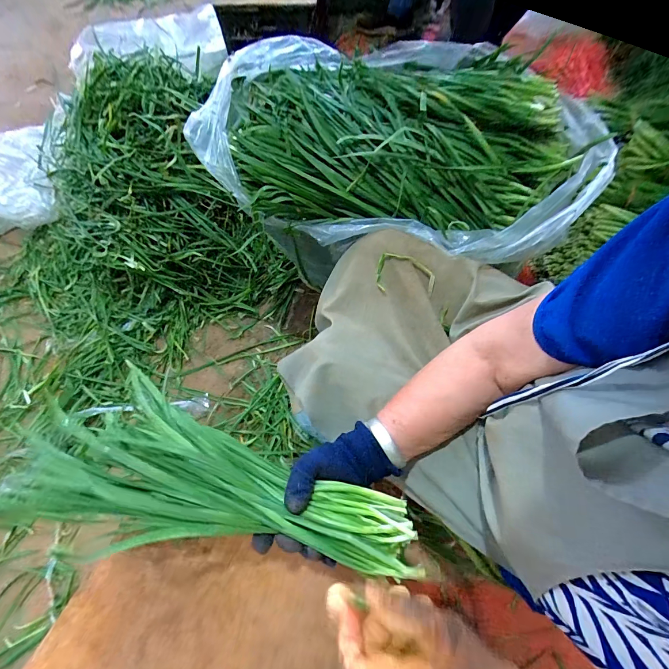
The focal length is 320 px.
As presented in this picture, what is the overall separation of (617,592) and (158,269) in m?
0.95

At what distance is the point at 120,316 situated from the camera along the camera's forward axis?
903 mm

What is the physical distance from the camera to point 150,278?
2.759ft

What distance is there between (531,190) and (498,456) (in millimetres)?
400

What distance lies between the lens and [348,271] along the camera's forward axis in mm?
469

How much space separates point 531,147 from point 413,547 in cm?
76.0

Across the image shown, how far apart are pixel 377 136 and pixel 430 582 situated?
81.3 cm

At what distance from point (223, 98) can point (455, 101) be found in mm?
352

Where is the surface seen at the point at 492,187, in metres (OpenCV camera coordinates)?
(0.234, -0.217, 0.479)

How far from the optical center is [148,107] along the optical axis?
76.5 cm

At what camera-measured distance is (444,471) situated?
1.205ft

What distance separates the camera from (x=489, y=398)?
0.33 m

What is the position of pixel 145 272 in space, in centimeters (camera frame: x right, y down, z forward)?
(-47.9, -15.8, 81.9)

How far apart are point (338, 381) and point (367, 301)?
0.383 ft

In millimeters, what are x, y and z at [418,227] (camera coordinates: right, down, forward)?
(124, -157, 475)

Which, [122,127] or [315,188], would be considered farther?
[122,127]

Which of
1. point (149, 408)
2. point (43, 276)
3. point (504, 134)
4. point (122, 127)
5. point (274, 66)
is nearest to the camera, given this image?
point (149, 408)

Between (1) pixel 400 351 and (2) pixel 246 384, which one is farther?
(2) pixel 246 384

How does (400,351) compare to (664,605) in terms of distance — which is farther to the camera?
(400,351)

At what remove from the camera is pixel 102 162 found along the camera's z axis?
2.497 feet

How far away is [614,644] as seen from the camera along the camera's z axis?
21.4 centimetres

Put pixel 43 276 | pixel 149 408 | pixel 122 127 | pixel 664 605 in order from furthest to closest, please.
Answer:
pixel 43 276 > pixel 122 127 > pixel 149 408 > pixel 664 605

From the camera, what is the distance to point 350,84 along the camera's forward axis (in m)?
0.52
